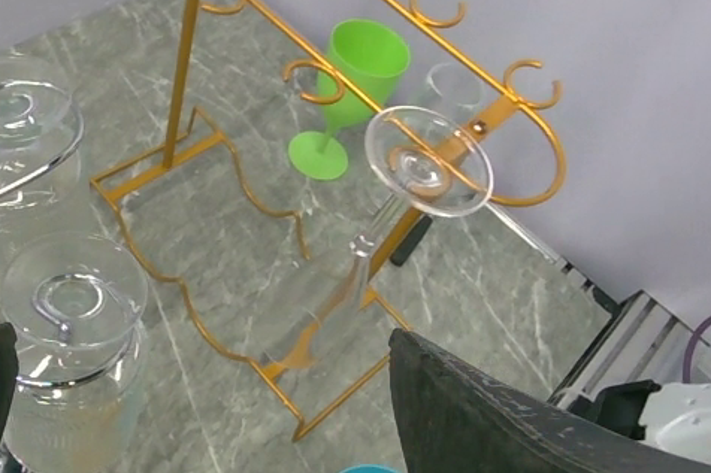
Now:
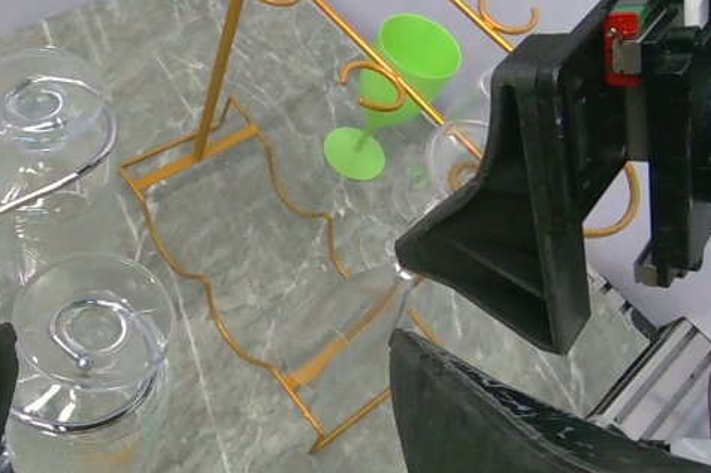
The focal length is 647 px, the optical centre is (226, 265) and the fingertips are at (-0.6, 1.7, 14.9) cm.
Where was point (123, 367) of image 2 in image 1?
[101, 330]
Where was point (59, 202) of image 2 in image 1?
[34, 199]
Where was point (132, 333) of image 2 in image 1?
[108, 300]
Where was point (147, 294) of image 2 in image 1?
[118, 262]
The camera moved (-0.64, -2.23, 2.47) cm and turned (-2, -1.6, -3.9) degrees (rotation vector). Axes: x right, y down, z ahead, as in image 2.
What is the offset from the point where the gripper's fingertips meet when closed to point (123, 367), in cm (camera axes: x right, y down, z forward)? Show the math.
In image 1: (101, 330)
Lens distortion: small
Corrected for the turn = (101, 330) rotated by (2, 1.6, 3.9) degrees = (117, 299)
Shift in y = 299 - 367 = -68 px
Pixels from centre = 299 - 265 = 34 px
Depth = (focal length * move down - pixels from centre * move ahead) / shift = (647 * (-2.23) - 34 * 2.47) / (-68) = (-1442.81 - 83.98) / (-68) = -1526.79 / (-68) = 22.5 cm
Right of the camera = (x - centre x) * depth / focal length = (123 - 226) * 22.5 / 647 = -3.6 cm
Down from the camera = (y - centre y) * depth / focal length = (367 - 265) * 22.5 / 647 = 3.5 cm
From the fingertips = (right, down, depth) - fingertips = (-3.6, 3.5, 22.5) - (-0.6, 1.7, 14.9) = (-3.0, 1.8, 7.6) cm
Between the fingers? no
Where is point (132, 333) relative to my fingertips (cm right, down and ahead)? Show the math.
In image 1: (108, 300)
Lens distortion: small
Corrected for the turn = (108, 300) rotated by (2, 1.6, 3.9) degrees = (125, 270)
Shift in y = 270 - 333 = -63 px
Pixels from centre = 270 - 265 = 5 px
Depth = (focal length * move down - pixels from centre * move ahead) / shift = (647 * (-2.23) - 5 * 2.47) / (-63) = (-1442.81 - 12.35) / (-63) = -1455.16 / (-63) = 23.1 cm
Right of the camera = (x - centre x) * depth / focal length = (132 - 226) * 23.1 / 647 = -3.4 cm
Down from the camera = (y - centre y) * depth / focal length = (333 - 265) * 23.1 / 647 = 2.4 cm
From the fingertips = (right, down, depth) - fingertips = (-3.4, 2.4, 23.1) - (-0.6, 1.7, 14.9) = (-2.8, 0.7, 8.2) cm
Between the fingers? no
